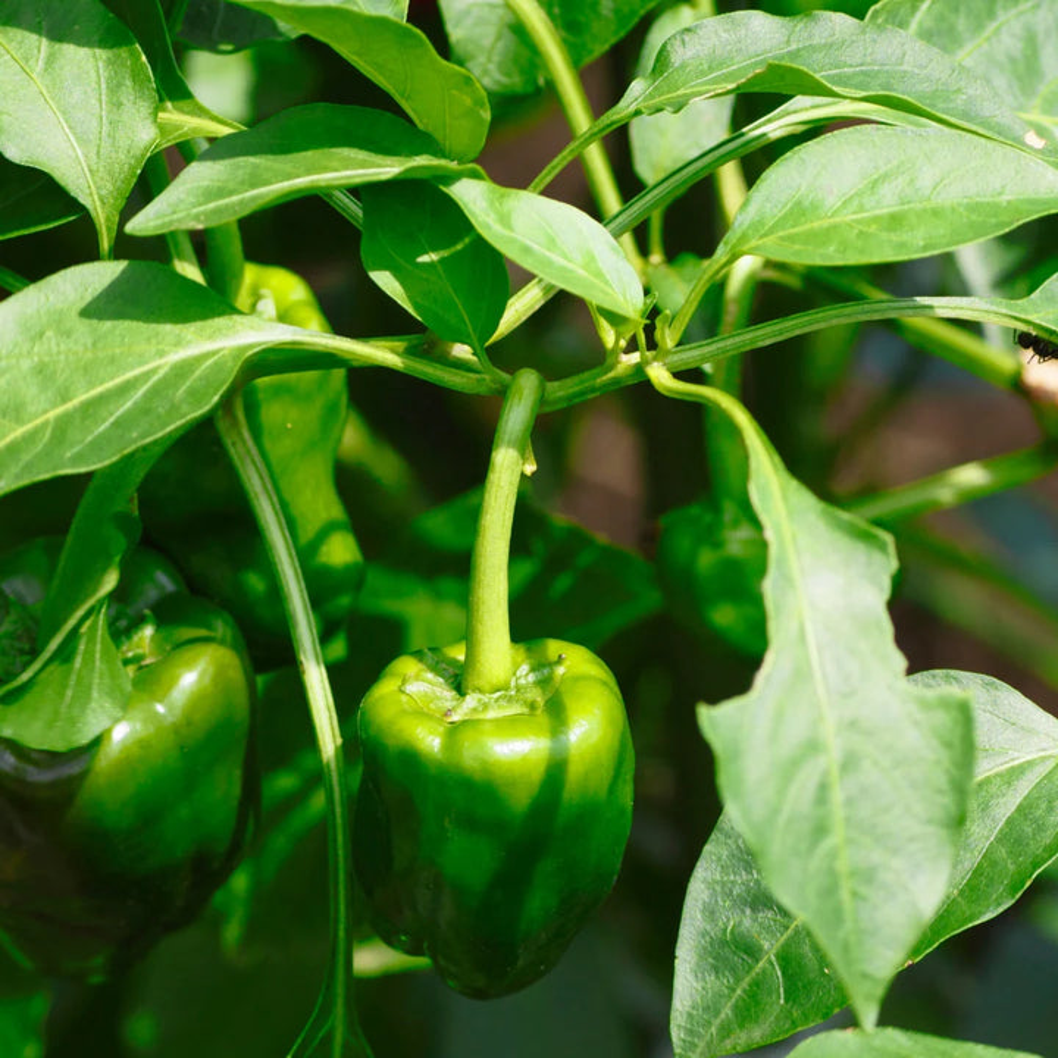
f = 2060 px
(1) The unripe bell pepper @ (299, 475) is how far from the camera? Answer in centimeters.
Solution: 46.6 cm.
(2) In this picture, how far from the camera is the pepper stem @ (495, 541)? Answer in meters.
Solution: 0.372 m.
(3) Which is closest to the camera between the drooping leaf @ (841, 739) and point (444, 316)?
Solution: The drooping leaf @ (841, 739).
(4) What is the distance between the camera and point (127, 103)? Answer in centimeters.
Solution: 38.8 cm.
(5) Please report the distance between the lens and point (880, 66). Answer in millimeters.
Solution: 366 mm.
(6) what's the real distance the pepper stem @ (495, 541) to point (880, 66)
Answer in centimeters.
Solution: 10.9 cm.
